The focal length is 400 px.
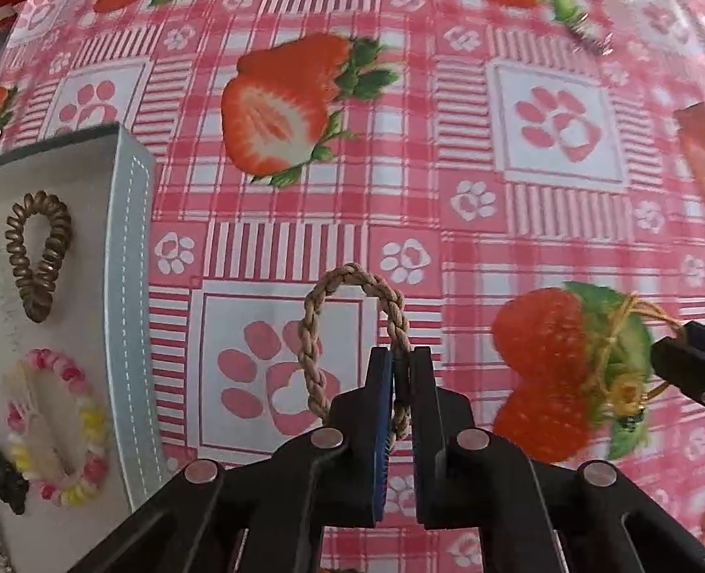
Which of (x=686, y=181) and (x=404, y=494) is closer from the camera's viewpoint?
(x=404, y=494)

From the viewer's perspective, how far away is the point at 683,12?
191 millimetres

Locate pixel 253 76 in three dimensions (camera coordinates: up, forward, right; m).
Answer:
(0.101, 0.176, -0.051)

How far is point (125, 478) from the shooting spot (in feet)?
0.370

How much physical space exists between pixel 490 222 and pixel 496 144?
3.9cm

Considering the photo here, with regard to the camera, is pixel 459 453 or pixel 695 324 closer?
pixel 459 453

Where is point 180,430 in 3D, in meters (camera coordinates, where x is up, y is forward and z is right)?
(-0.060, 0.150, -0.072)

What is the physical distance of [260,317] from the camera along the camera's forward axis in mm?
157

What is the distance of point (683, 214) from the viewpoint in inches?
6.42

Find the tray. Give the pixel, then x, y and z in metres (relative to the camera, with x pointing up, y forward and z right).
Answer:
(131,266), at (0.006, 0.144, -0.088)

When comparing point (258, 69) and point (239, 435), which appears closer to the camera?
point (239, 435)

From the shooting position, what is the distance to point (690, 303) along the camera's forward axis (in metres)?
0.155

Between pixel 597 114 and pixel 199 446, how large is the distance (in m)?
0.249

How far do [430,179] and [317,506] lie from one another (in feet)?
0.450

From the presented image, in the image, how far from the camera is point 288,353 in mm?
154

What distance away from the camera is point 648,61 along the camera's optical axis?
18.1 centimetres

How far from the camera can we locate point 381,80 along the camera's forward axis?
17.4cm

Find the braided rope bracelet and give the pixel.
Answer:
[310, 331]

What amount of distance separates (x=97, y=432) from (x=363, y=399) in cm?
12.8
